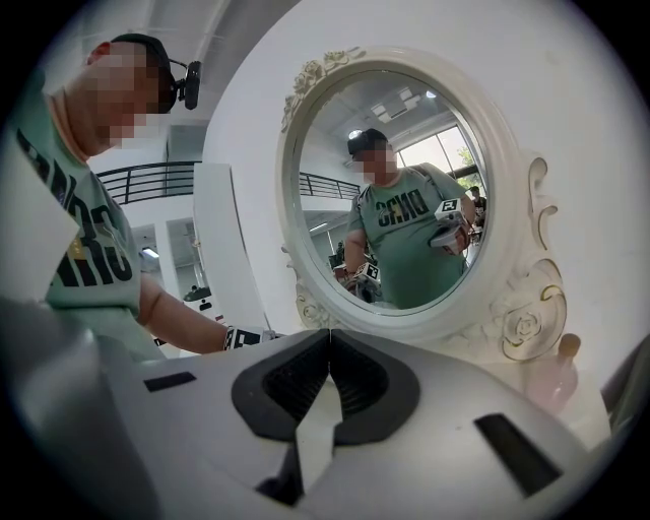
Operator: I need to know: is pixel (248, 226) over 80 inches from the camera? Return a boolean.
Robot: False
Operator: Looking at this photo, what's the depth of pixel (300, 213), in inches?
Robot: ~18.4 inches.
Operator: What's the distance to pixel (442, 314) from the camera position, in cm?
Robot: ~21.3 centimeters.
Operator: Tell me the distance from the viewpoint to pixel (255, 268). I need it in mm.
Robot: ~899 millimeters.
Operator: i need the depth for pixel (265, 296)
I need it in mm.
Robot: ~883 millimeters.
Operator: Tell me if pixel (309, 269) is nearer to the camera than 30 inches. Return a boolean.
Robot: True
